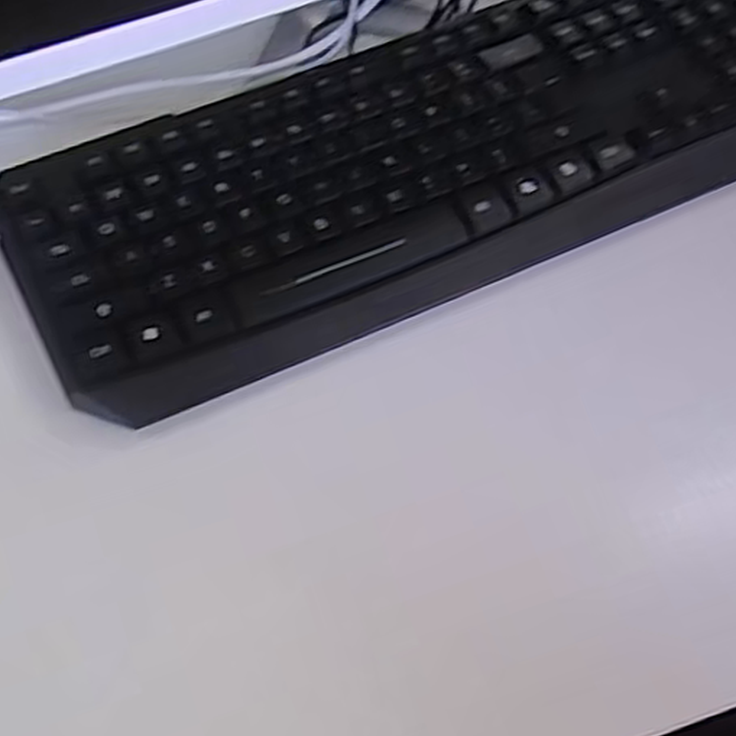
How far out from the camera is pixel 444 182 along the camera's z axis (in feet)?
1.347

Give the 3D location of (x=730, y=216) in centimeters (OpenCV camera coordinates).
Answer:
(20.6, -8.7, 52.4)

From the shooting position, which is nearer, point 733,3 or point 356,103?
point 356,103

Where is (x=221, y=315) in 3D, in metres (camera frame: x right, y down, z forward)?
(-0.064, -0.022, 0.362)

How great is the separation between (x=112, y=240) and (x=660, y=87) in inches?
11.20

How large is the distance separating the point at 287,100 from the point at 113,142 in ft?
0.292

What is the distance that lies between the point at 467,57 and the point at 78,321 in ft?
0.804

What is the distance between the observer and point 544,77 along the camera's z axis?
45.4cm

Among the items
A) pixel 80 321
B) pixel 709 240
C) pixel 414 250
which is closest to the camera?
pixel 80 321

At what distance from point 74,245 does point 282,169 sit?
0.104m

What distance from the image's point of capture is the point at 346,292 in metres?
0.379

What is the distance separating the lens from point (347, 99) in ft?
1.417

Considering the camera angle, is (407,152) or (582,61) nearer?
(407,152)

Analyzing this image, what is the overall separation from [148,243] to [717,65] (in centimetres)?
30.6

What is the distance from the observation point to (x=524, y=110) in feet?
1.442

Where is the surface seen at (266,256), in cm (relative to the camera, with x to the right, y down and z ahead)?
(-4.7, -5.0, 38.1)

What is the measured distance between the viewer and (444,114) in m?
0.431

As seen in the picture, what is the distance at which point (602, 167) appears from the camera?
1.400 ft

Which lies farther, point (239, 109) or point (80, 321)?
point (239, 109)

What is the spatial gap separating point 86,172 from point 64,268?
0.057 meters

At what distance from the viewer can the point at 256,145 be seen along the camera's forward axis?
0.411 metres

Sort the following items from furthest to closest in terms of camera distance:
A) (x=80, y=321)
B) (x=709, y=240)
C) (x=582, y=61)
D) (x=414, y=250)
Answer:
1. (x=709, y=240)
2. (x=582, y=61)
3. (x=414, y=250)
4. (x=80, y=321)

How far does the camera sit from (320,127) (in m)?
0.420
